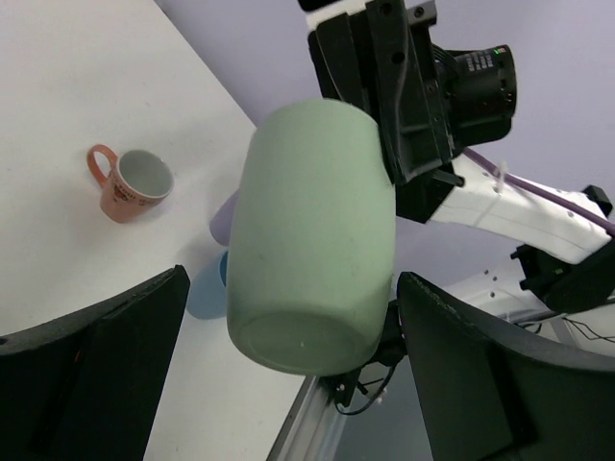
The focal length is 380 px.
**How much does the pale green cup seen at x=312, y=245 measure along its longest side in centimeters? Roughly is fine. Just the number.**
12

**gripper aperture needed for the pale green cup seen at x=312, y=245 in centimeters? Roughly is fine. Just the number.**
6

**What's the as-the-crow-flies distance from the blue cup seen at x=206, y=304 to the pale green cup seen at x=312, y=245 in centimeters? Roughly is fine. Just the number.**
38

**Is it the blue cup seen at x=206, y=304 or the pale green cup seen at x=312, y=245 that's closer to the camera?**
pale green cup

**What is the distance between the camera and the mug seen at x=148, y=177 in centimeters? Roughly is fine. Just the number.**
48

